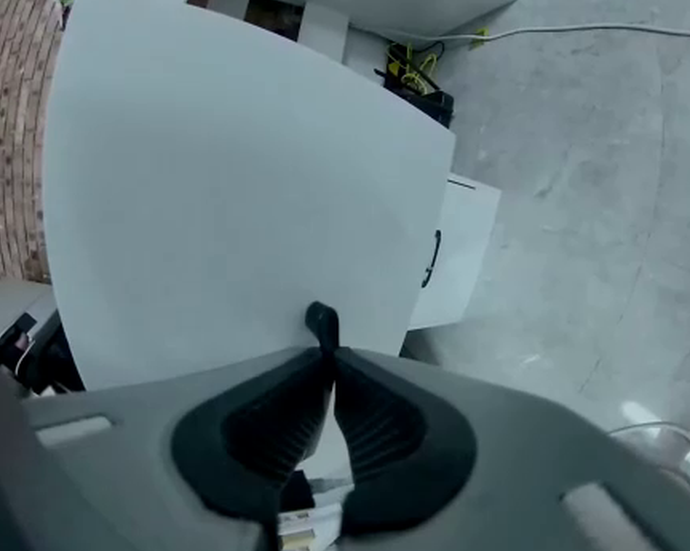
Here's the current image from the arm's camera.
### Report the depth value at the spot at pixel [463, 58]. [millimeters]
approximately 488 millimeters

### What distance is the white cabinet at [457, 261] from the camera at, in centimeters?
approximately 50 centimeters

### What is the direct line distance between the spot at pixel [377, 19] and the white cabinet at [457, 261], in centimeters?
approximately 77 centimeters

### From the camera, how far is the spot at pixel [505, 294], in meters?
approximately 0.48 meters

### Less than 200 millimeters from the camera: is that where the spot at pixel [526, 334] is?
no

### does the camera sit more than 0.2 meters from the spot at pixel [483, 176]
yes

